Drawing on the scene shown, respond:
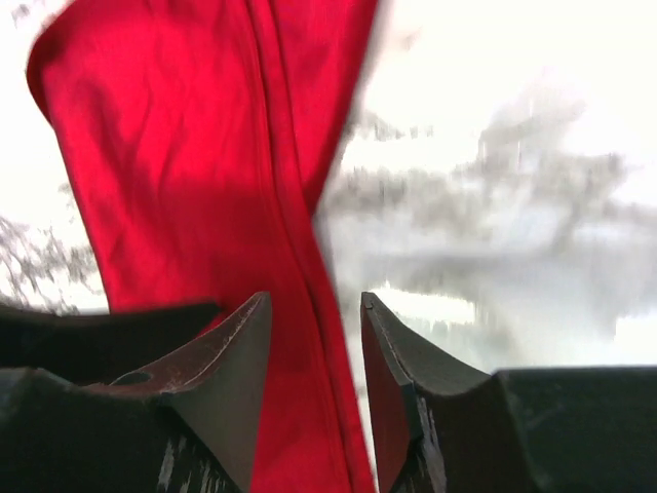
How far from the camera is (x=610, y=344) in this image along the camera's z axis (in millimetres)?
145

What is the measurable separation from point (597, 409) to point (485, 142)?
13.5 centimetres

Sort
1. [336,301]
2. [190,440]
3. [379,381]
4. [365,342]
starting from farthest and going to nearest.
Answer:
[336,301], [365,342], [379,381], [190,440]

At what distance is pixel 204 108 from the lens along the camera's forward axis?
0.684ft

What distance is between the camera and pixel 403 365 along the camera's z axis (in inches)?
3.21

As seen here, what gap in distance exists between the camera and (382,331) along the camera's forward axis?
0.10m

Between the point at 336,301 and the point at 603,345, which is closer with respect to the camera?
the point at 603,345

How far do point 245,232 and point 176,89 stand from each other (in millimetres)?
85

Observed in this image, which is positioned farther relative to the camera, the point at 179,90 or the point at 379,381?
the point at 179,90

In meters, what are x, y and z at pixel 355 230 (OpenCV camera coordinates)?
(0.011, -0.008, 0.187)

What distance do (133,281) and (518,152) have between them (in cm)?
23.5

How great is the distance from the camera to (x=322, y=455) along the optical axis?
0.23m

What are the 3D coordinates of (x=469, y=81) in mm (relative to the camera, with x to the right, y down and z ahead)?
(51, -62, 149)

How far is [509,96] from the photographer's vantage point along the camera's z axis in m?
0.14

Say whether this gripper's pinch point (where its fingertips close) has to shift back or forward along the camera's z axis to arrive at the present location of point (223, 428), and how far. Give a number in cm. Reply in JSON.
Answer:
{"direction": "back", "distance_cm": 6.3}

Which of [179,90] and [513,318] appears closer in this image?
[513,318]

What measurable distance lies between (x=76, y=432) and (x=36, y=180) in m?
0.36

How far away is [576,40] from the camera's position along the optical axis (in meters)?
0.13

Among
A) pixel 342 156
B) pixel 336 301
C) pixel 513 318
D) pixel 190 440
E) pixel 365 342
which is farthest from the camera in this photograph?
pixel 336 301

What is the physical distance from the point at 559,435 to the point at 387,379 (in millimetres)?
55

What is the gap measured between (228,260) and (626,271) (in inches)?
7.09

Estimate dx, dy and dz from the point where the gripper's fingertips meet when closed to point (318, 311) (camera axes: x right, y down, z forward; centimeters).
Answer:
(0.0, 1.2, 5.7)

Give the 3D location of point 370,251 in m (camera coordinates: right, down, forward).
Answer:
(0.018, 0.001, 0.186)

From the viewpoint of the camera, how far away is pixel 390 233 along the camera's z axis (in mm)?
179

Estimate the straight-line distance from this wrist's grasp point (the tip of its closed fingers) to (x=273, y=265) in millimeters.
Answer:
66

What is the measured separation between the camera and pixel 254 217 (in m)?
0.21

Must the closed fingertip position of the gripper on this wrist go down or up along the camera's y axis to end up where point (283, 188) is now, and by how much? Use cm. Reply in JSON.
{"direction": "up", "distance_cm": 4.9}
